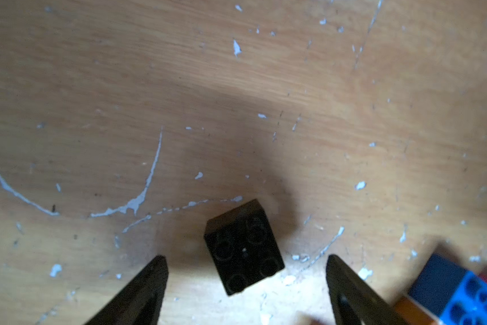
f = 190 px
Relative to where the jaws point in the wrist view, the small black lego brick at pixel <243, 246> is 1.1 centimetres up.
